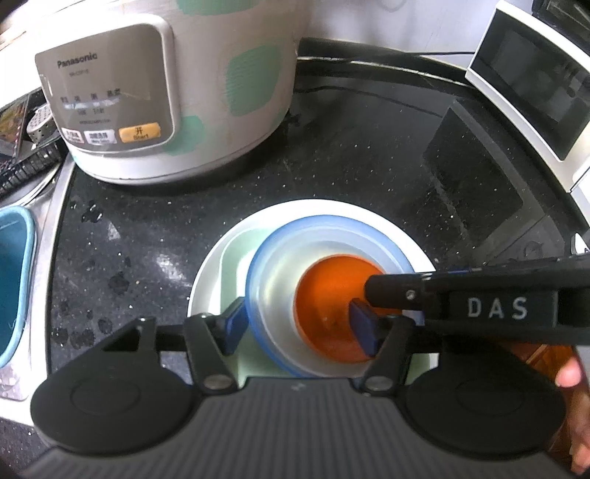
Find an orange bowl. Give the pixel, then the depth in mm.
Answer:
(325,290), 155 mm

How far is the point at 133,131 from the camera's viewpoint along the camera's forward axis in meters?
0.151

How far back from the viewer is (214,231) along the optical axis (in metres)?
0.218

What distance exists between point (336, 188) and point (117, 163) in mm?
196

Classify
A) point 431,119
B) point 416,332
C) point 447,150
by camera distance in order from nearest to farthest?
point 416,332 → point 447,150 → point 431,119

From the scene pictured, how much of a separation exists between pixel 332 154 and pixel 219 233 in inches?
5.84

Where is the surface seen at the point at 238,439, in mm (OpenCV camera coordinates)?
(-11, 39, 41)

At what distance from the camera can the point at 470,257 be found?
0.788 ft

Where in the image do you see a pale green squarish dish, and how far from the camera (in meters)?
(236, 254), 0.193 meters

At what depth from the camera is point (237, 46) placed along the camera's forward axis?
14.1 cm

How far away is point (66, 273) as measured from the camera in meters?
0.174

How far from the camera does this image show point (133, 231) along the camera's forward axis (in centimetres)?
20.7

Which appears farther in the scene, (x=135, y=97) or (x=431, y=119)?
(x=431, y=119)

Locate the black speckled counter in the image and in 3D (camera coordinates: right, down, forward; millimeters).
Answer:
[368,155], at (80, -91, 294)

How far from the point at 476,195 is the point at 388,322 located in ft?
0.945

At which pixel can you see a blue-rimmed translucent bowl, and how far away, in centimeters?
(280, 280), 14.9 centimeters

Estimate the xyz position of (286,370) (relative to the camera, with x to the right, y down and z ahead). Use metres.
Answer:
(-0.005, 0.066, 0.124)

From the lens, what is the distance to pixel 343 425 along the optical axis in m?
0.045

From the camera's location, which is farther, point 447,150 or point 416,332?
point 447,150

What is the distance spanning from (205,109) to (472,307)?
0.186 meters

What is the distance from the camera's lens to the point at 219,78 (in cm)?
15.3
